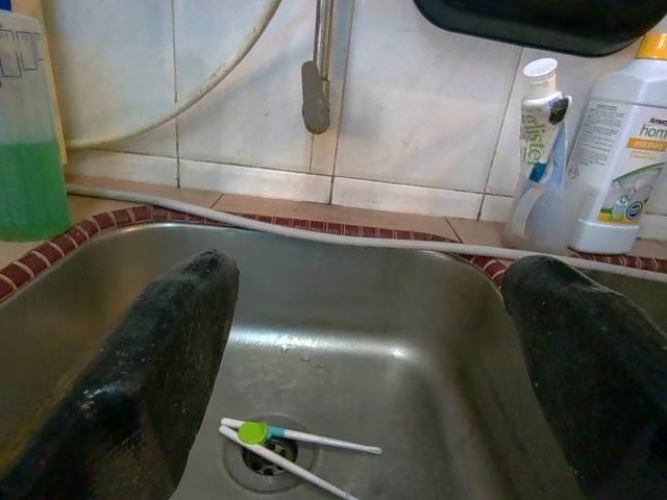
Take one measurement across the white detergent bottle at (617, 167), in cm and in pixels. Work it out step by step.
Actual span ≈ 20.0 cm
Opposite edges: (617, 71), (617, 253)
Apparent span = 253 - 71 = 182 px
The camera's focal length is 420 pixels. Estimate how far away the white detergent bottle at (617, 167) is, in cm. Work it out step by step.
Depth = focal length · actual span / apparent span = 420 · 20.0 / 182 = 46.2 cm
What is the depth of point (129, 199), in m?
0.466
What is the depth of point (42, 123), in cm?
33.3
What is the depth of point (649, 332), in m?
0.064
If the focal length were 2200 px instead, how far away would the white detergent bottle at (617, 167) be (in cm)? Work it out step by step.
Depth = focal length · actual span / apparent span = 2200 · 20.0 / 182 = 241.8 cm
